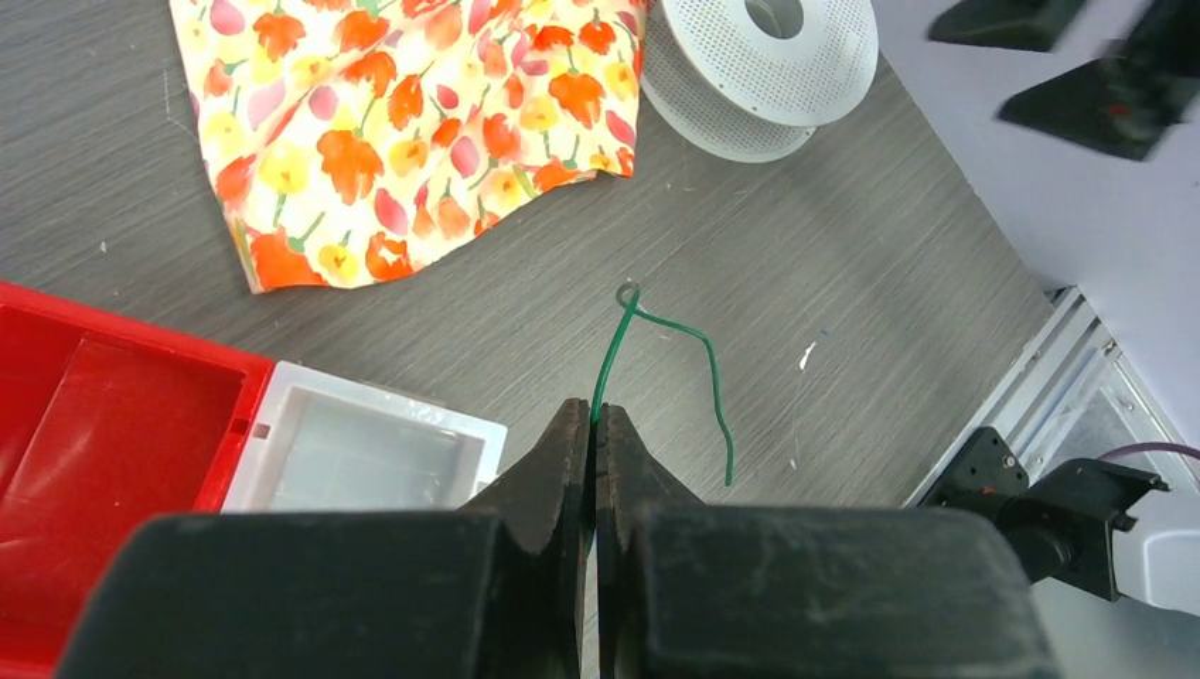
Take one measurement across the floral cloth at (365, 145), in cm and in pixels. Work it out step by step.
Physical size: about 27.8 cm
Edges: (201, 145), (633, 145)
Size in the image = 633 - 201 = 432 px
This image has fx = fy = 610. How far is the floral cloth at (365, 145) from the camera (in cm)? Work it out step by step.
Depth = focal length * physical size / size in the image = 610 * 27.8 / 432 = 39.3 cm
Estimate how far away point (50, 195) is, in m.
0.345
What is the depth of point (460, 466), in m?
0.380
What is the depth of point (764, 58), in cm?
45.6
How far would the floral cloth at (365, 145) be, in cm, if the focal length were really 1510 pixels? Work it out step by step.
Depth = focal length * physical size / size in the image = 1510 * 27.8 / 432 = 97.2 cm
